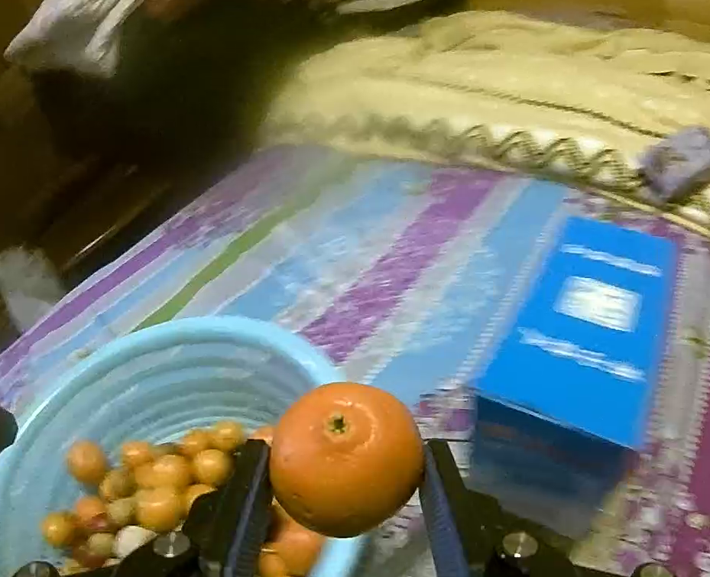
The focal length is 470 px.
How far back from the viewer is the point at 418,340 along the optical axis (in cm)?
48.3

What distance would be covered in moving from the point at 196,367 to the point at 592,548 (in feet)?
1.215

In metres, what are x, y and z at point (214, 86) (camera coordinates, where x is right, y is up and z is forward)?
(-0.376, 0.563, 1.167)

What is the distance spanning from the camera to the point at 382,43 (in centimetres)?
113.4

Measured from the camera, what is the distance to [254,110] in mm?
1189

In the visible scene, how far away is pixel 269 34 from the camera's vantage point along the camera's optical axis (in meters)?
1.218

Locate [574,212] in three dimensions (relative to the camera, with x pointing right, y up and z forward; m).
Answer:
(0.308, 0.114, 0.606)

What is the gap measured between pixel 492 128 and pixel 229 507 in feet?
2.443

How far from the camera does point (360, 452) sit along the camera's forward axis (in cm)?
10.3

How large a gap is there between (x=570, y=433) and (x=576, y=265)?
0.371 ft

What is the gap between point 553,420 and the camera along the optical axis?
0.581ft

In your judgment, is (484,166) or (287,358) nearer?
(287,358)

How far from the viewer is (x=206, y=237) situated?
2.453 ft

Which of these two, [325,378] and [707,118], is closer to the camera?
[325,378]

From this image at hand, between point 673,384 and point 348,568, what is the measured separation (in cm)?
34.3

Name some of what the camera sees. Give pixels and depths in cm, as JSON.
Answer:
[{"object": "blue box", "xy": [576, 348], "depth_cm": 20.3}, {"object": "basket", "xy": [133, 363], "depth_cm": 41.5}]

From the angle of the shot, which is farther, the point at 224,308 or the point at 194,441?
the point at 224,308

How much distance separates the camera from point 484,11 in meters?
1.181
